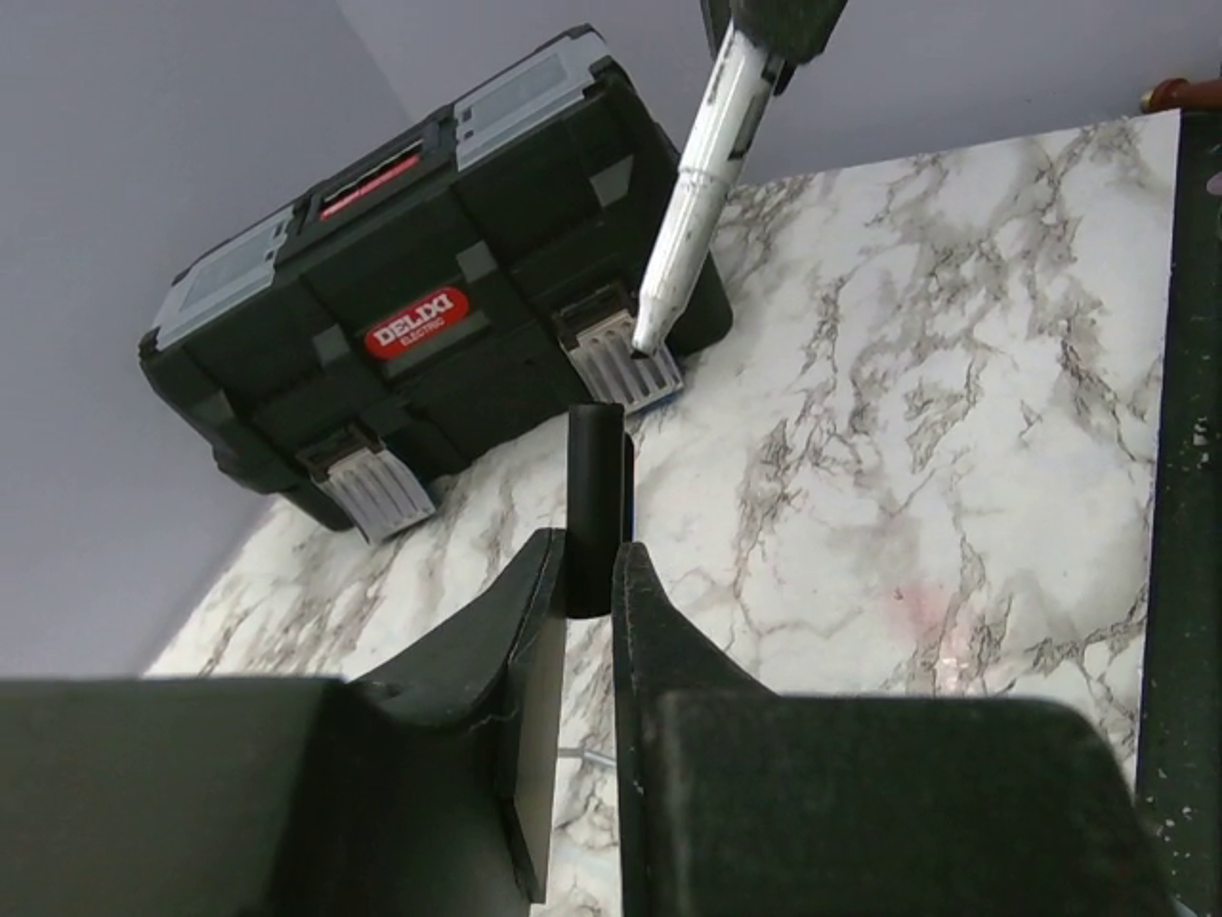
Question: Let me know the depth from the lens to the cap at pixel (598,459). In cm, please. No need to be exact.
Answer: 14

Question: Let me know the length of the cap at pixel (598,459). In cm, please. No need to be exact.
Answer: 4

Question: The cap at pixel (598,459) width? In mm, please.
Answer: 12

